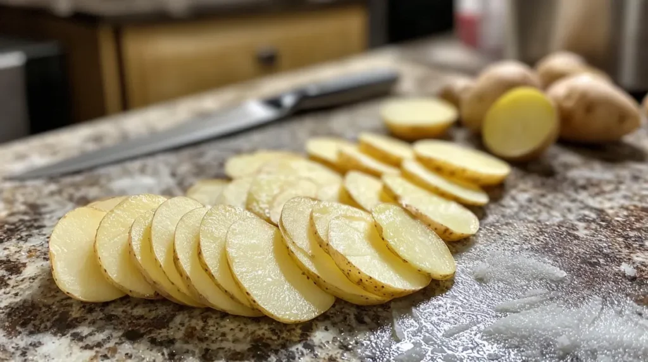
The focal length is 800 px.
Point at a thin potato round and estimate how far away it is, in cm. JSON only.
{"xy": [272, 274], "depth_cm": 38.4}
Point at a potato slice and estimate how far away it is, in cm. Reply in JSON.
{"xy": [320, 256], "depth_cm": 39.3}
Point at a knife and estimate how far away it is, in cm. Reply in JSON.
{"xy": [231, 120], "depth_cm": 62.5}
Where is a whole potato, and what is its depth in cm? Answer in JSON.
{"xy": [593, 109], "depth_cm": 56.5}
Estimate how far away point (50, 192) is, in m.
0.510
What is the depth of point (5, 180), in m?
0.528
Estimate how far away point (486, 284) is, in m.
0.404
